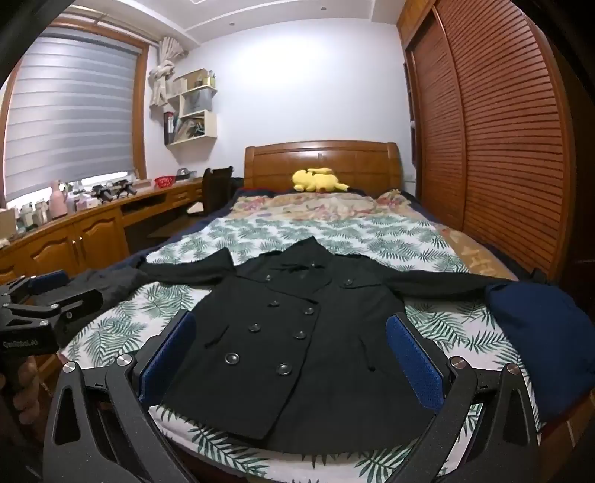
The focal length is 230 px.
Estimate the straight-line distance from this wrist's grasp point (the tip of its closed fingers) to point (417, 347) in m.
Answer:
0.072

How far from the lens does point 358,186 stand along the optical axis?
1.906 meters

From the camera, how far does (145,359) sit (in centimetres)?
6.7

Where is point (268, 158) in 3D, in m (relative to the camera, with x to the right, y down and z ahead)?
(-0.223, -0.832, 2.054)

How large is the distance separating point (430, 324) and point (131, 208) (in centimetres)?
176.5

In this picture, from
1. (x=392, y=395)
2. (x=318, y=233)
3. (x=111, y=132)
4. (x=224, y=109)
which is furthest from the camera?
(x=224, y=109)

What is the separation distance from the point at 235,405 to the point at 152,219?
1.715m

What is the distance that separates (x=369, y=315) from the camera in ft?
1.413

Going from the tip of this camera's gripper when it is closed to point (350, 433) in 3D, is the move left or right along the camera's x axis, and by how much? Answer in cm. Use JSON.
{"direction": "right", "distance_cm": 6.7}

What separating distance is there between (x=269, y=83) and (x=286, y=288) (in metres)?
2.173

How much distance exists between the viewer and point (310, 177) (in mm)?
1828

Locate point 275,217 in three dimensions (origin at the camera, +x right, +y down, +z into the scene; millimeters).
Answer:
(-99, -171, 1363)

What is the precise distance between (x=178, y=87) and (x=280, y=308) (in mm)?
2636

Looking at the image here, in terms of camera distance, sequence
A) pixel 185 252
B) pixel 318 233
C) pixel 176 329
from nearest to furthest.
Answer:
1. pixel 176 329
2. pixel 185 252
3. pixel 318 233

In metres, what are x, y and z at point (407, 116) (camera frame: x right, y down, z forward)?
(1.101, -1.237, 1.723)

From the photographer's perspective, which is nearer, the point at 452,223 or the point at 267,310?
the point at 267,310

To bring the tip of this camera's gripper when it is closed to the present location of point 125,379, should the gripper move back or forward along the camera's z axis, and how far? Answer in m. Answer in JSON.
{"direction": "back", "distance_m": 0.076}

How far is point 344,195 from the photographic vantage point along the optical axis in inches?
67.24

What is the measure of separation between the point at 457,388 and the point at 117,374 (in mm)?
119

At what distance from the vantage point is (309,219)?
1292mm

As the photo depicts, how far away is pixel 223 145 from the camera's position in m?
2.156

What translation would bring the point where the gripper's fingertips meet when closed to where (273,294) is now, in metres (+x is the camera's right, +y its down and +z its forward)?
(-0.045, 0.079, 0.417)

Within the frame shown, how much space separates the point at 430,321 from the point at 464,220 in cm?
84.1

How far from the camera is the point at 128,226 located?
4.219 feet

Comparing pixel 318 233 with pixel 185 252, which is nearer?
pixel 185 252

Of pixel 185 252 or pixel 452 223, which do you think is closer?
pixel 185 252

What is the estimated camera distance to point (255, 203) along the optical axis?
177.4cm
